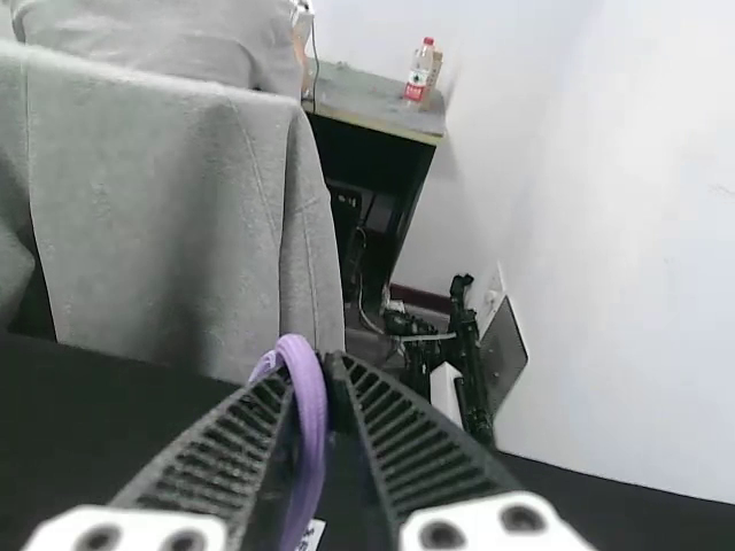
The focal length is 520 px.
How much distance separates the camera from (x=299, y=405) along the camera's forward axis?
116 mm

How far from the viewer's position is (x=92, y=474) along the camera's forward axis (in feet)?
1.35

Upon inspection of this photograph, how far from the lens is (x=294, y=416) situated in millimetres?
114

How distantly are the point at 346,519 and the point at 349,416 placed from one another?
34.6 centimetres

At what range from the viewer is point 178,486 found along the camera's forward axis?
8.7 cm

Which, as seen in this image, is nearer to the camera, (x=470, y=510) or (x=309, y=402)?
(x=470, y=510)

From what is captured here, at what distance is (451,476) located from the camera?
8.9cm

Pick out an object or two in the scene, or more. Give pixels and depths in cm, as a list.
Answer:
- purple strap [301, 396]: 11.7 cm

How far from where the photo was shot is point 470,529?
2.99 inches

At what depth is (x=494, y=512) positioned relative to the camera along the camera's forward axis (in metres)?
0.08

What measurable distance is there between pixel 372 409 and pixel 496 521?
35mm

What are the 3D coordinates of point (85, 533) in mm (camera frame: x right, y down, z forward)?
(-38, 36, 72)

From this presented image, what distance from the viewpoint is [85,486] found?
402mm

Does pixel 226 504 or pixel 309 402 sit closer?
pixel 226 504

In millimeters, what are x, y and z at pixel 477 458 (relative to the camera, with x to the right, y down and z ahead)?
(21, 33, 93)

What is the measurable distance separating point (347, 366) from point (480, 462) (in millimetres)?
44

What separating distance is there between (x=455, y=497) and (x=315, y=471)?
4.3 centimetres
